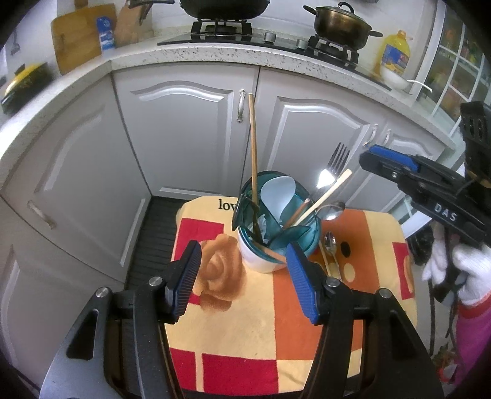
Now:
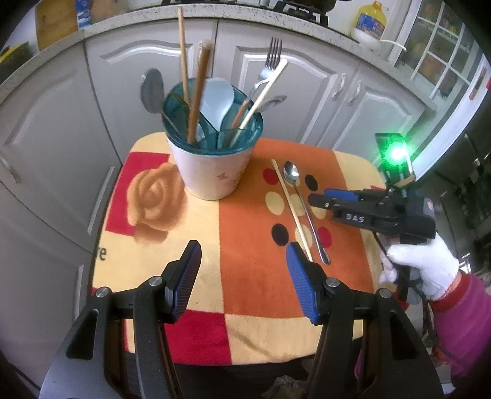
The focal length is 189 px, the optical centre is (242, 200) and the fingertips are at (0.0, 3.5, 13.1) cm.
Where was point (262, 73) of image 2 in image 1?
[324, 172]
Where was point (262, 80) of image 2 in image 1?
[324, 182]
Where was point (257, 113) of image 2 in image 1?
[317, 214]
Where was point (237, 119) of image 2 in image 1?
[299, 216]
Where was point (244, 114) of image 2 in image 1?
[305, 212]
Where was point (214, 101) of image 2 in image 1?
[277, 195]
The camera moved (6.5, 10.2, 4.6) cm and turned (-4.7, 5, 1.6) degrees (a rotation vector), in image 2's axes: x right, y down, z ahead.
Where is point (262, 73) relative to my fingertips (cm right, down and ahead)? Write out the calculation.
In image 1: (324, 172)
Lens distortion: too large to triangulate
Depth by eye ≈ 20.1 cm
Right of the camera ≈ 2.5 cm
Down from the camera ≈ -16.3 cm
From the fingertips = (right, down, depth) - fingertips = (2.5, -16.3, 20.1) - (0.0, 3.5, 13.1) = (2.5, -19.8, 7.0) cm
Is that point where the fingertips would close? no
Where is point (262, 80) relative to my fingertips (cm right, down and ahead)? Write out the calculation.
In image 1: (324, 182)
Lens distortion: too large to triangulate
Depth by eye ≈ 20.3 cm
Right of the camera ≈ 2.5 cm
Down from the camera ≈ -15.2 cm
From the fingertips = (right, down, depth) - fingertips = (2.5, -15.2, 20.3) - (0.0, 3.5, 13.1) = (2.5, -18.7, 7.2) cm
Is that point where the fingertips would close? no
